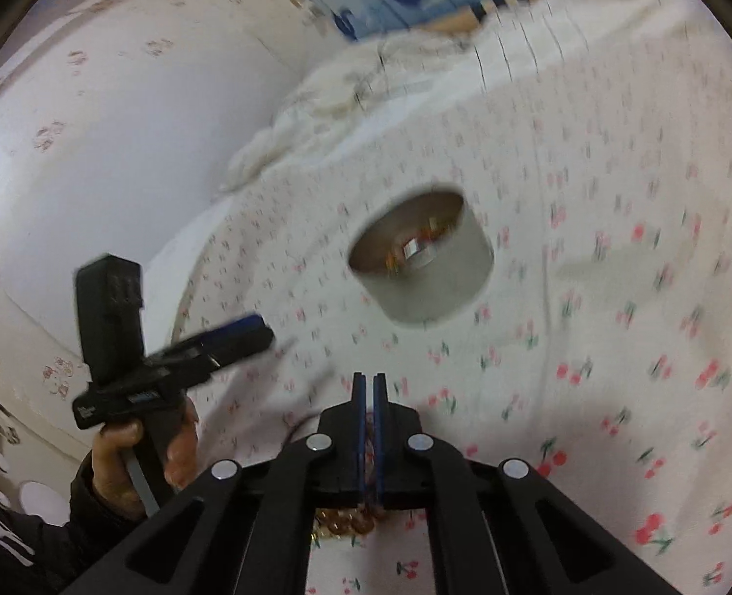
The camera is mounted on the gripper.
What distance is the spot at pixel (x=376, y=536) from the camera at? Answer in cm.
about 12.3 centimetres
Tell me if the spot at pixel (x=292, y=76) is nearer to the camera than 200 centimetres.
yep
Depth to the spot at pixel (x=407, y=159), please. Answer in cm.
about 37.7 centimetres
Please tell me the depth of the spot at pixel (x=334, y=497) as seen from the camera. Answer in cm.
about 6.4 centimetres
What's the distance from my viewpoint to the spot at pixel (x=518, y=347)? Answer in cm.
about 14.5 centimetres
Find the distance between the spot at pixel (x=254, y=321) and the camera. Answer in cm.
about 26.1 centimetres
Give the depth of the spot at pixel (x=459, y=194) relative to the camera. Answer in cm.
about 19.1 centimetres
